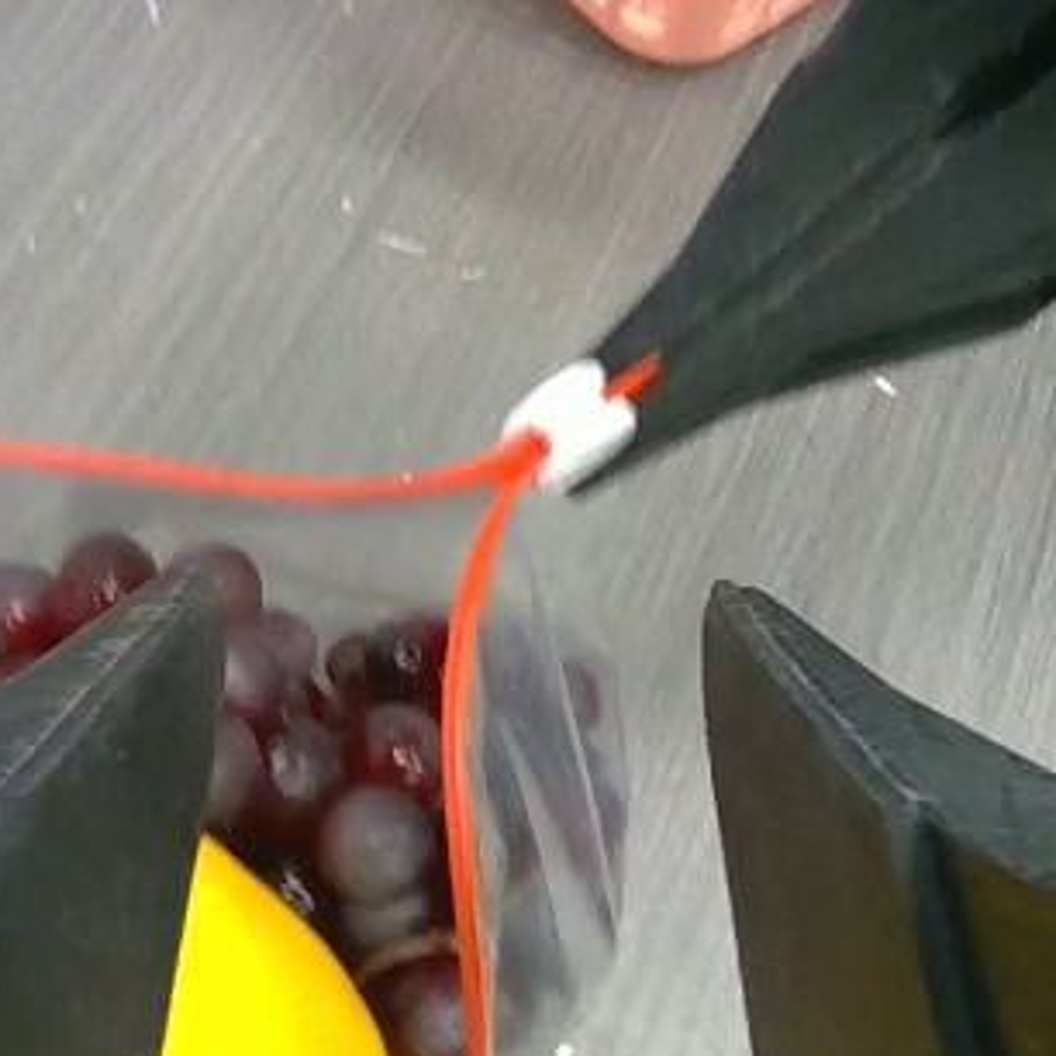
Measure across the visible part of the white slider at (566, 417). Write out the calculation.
Actual size ≈ 1.3 cm
Edges: (539, 384), (604, 465)
Size in pixels = √((604 − 539)² + (465 − 384)²) = 104 px
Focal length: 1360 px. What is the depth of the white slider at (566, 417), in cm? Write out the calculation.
Depth = focal length × actual size ÷ size in pixels = 1360 × 1.3 ÷ 104 = 17.0 cm
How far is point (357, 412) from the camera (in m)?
0.442
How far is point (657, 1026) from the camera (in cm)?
37.4
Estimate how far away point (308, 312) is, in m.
0.455
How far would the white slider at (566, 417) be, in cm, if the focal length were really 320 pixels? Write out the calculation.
Depth = focal length × actual size ÷ size in pixels = 320 × 1.3 ÷ 104 = 4.0 cm
